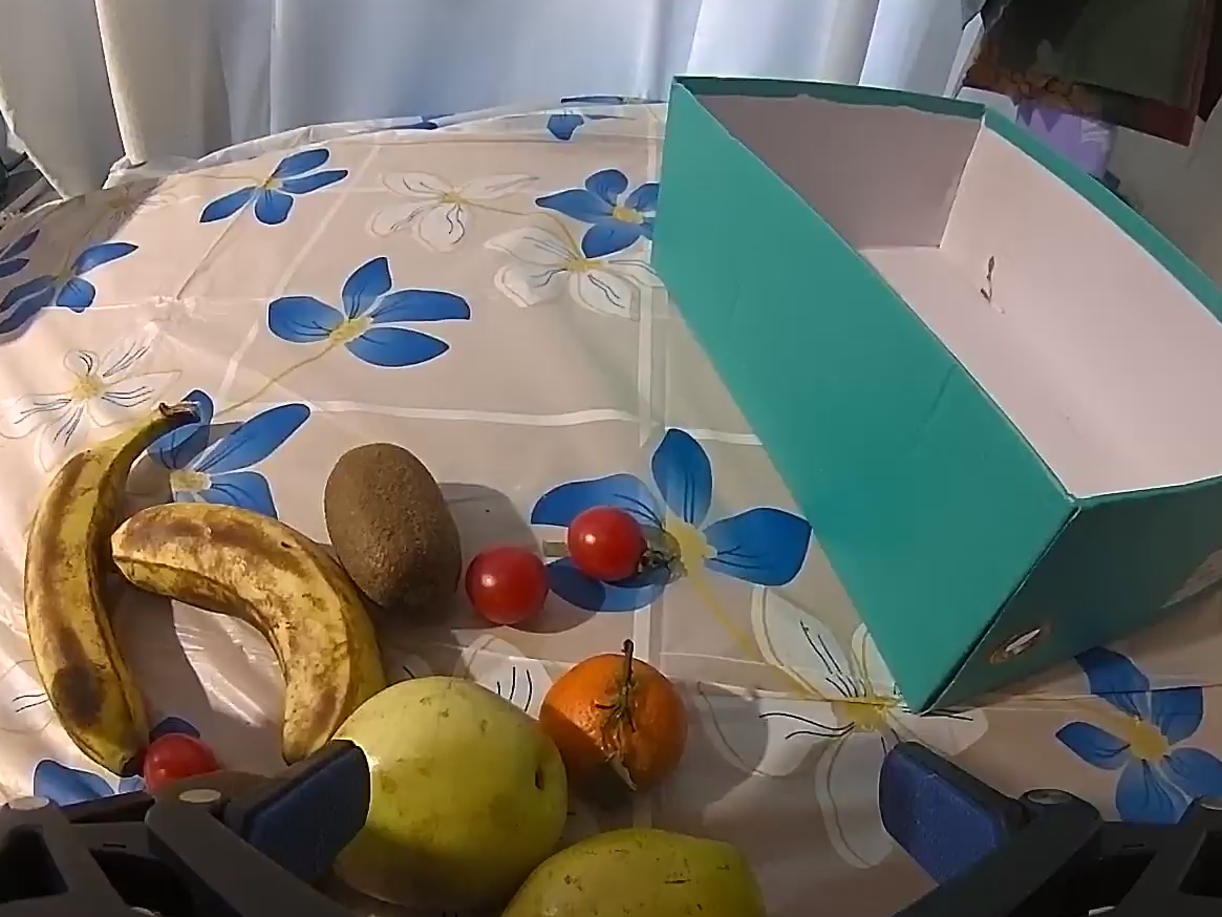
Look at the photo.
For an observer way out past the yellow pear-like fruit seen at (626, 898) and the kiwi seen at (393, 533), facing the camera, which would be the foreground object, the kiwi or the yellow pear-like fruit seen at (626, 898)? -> the kiwi
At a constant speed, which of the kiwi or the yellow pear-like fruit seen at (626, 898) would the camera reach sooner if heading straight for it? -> the yellow pear-like fruit
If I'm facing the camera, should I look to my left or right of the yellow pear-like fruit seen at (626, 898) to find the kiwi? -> right
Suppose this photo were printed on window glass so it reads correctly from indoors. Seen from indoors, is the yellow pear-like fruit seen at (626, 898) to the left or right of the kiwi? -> right
